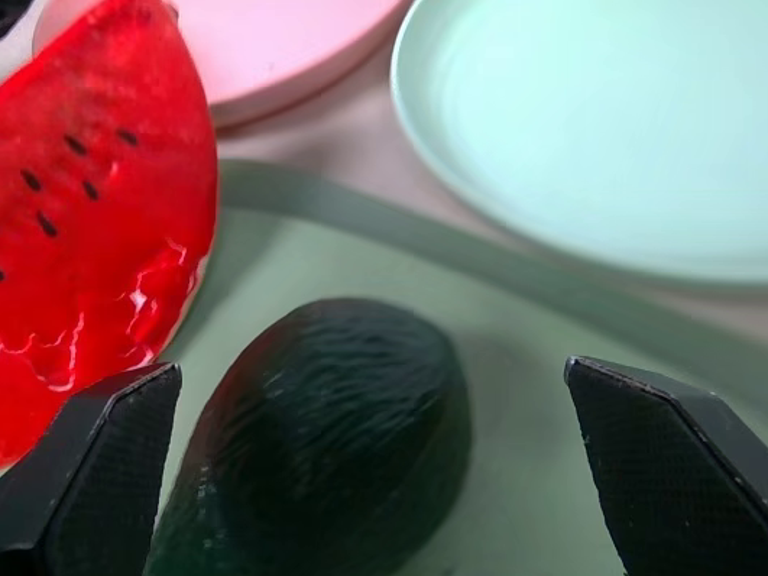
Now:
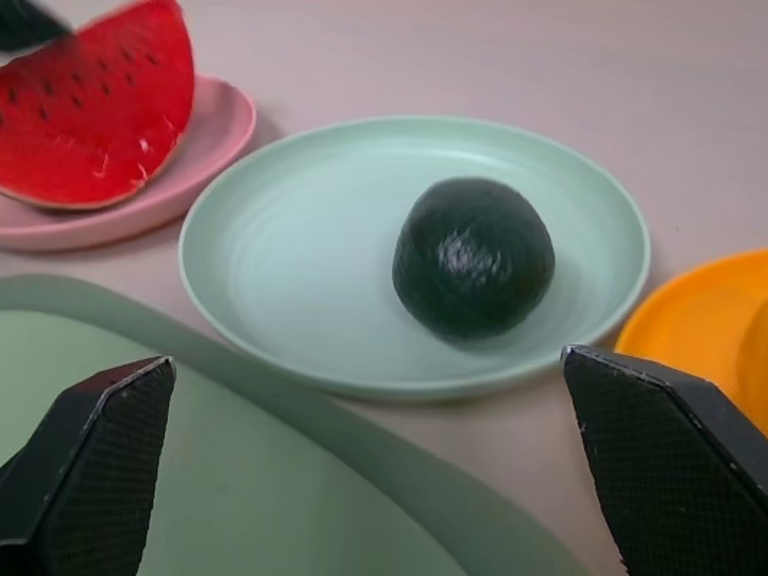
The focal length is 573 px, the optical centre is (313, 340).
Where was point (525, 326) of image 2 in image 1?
out of view
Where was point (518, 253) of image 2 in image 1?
out of view
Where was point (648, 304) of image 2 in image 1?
out of view
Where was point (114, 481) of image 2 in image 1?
on the gripper
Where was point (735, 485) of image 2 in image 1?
on the gripper
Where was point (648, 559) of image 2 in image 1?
on the gripper
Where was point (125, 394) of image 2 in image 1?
on the gripper
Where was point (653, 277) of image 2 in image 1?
out of view
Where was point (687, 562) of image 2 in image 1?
on the gripper
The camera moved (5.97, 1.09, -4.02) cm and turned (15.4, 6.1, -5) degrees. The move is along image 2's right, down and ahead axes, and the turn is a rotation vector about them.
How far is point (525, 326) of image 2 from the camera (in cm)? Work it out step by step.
Same point in image 1: out of view, so can't triangulate
Depth ≈ 20.2 cm
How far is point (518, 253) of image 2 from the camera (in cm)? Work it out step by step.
Same point in image 1: out of view, so can't triangulate
Depth ≈ 19.0 cm
